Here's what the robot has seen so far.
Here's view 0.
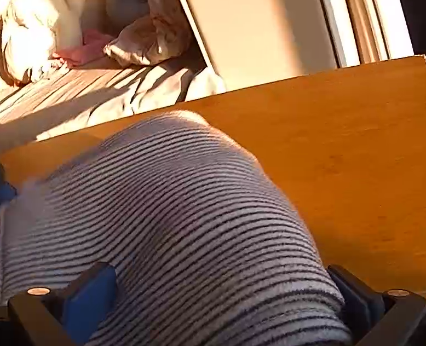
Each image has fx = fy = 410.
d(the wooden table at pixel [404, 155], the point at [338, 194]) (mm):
49
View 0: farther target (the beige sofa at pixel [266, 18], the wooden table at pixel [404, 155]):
beige sofa
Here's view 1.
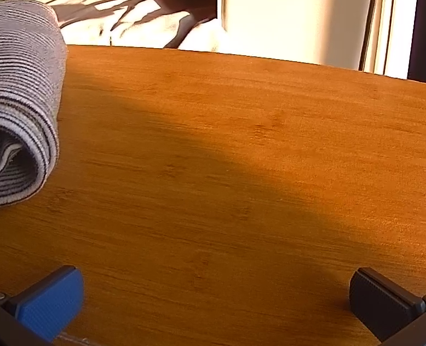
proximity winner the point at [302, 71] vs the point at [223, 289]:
point at [223, 289]
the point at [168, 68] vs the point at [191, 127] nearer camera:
point at [191, 127]
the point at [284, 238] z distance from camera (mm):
178
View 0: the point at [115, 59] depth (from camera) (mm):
998
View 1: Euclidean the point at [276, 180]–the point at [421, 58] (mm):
1010
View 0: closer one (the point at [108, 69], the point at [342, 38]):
point at [342, 38]
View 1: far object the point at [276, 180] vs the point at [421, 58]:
point at [421, 58]
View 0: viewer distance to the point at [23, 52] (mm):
1452
